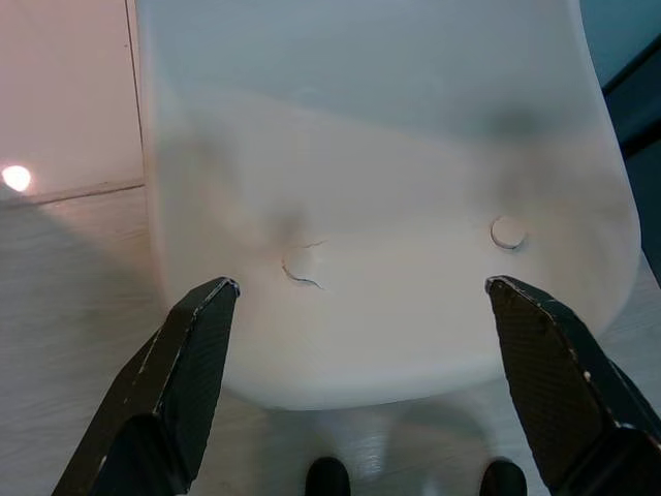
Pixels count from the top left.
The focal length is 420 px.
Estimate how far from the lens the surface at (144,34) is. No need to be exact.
356 millimetres
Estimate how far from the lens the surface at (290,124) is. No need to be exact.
385 millimetres
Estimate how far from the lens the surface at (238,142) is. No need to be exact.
374 millimetres
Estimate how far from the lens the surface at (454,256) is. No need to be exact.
363 millimetres
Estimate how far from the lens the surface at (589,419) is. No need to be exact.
70 millimetres
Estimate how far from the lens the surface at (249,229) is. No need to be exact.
359 millimetres
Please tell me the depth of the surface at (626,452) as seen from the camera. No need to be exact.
66 millimetres
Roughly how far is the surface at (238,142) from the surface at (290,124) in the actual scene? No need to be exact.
50 millimetres
